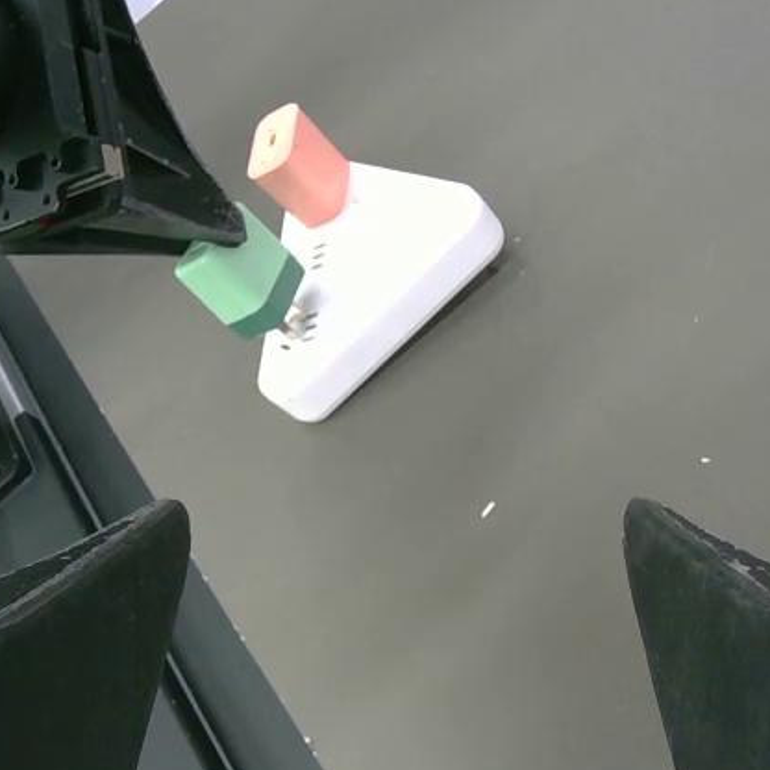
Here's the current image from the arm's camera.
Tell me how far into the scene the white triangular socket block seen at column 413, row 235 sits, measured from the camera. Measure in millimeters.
The depth is 330 millimeters.

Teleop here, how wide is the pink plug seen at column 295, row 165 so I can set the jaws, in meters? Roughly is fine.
Best guess: 0.04 meters.

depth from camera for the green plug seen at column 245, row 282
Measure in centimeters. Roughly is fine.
Somewhere near 30 centimeters.

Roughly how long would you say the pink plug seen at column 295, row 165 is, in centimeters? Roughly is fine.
It measures roughly 6 centimeters.

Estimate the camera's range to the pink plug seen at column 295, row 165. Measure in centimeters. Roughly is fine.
It's 34 centimeters away.

